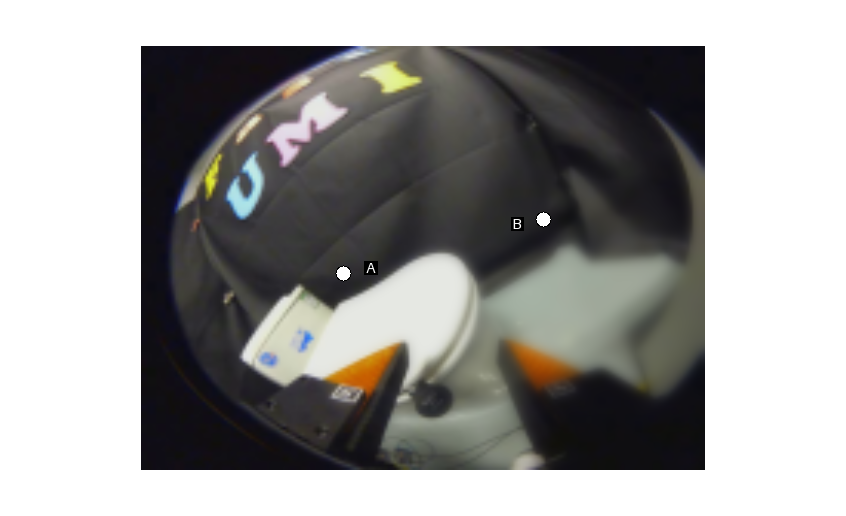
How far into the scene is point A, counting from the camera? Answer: approximately 77.7 centimeters
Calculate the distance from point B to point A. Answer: approximately 90.1 centimeters
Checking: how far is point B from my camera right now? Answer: approximately 69.3 centimeters
